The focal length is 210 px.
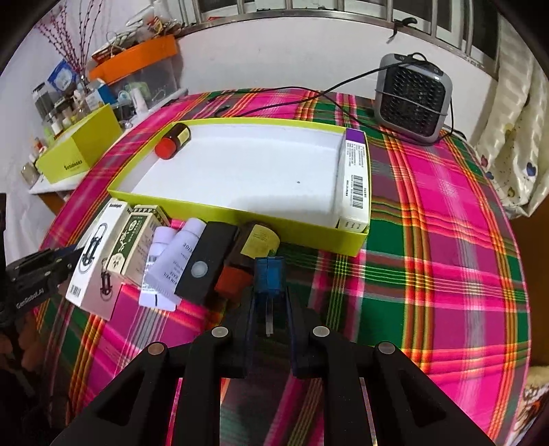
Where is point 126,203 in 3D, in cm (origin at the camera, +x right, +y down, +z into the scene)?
(-13.9, -3.0, 16.4)

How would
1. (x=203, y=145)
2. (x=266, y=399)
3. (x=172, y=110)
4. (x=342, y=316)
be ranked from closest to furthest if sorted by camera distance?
1. (x=266, y=399)
2. (x=342, y=316)
3. (x=203, y=145)
4. (x=172, y=110)

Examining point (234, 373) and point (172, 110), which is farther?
point (172, 110)

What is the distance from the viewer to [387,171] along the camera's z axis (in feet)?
0.72

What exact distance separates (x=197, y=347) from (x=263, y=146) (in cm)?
24.1

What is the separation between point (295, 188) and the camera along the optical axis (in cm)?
20.6

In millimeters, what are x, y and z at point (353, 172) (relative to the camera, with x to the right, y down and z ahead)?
(68, -54, 164)

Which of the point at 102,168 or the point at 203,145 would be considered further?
the point at 102,168

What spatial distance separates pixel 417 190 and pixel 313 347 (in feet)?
0.71

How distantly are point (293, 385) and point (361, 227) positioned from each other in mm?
118

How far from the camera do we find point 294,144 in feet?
0.82

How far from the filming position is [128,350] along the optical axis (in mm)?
129

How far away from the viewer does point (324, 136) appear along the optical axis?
0.756 ft

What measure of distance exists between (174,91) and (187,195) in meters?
0.60

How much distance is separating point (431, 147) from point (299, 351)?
365 millimetres

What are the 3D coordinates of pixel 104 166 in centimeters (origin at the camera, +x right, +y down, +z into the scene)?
(-32.9, -13.5, 30.1)

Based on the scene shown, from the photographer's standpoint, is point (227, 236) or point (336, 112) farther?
point (336, 112)

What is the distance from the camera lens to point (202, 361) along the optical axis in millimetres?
62

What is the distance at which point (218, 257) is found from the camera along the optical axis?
149 mm

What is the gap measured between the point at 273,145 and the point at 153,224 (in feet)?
0.56

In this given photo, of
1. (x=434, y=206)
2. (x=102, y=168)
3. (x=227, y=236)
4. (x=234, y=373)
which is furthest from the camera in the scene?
(x=102, y=168)

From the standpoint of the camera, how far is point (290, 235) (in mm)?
161

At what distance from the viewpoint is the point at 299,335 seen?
0.255ft
